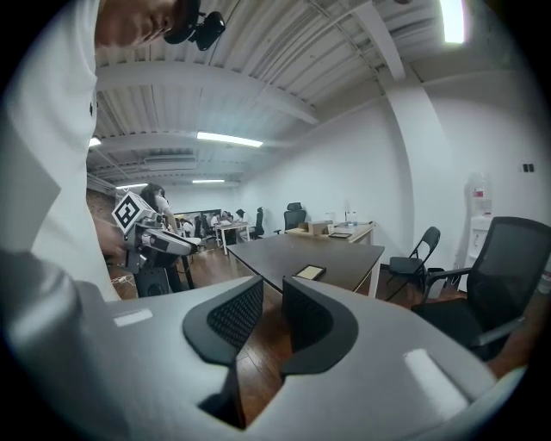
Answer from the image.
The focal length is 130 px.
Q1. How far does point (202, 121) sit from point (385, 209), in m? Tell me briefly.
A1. Looks like 3.23 metres.

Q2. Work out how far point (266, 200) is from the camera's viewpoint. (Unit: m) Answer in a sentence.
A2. The camera is 3.57 metres from point (266, 200).

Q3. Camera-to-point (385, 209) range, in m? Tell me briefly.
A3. Roughly 1.46 metres.

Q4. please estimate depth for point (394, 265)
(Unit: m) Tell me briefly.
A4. About 0.93 metres from the camera.

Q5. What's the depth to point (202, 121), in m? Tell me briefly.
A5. About 1.82 metres from the camera.

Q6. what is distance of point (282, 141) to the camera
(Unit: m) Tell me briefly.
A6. Looks like 2.87 metres.

